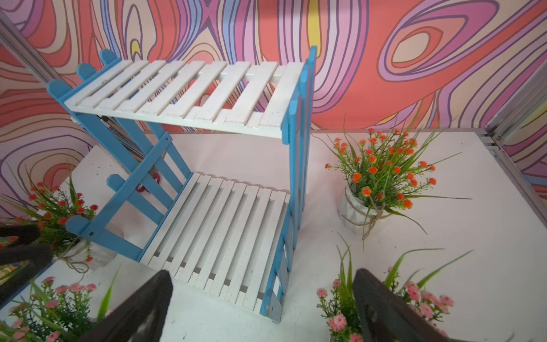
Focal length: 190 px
Along the approach direction, how far must the gripper still advance to reach the rack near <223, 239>? Roughly is fine. Reply in plain English.

About 22 cm.

Along the approach axis, how far is the pink plant near <337, 322> ahead of the jaws? Roughly is fine. Reply in plain English.

About 4 cm along the axis.

Per the end effector's camera, does it need to go up or down to point at the pink plant near <337, 322>? Reply in plain English.

Down in the wrist-cam view.

Measure the sideways offset of the pink plant near <337, 322> from the jaws. Roughly is fine. Reply in plain English.

Probably 7 cm to the right.

sideways move needed to align with the rack? Roughly is fine. Reply in plain English.

About 8 cm to the left, I think.

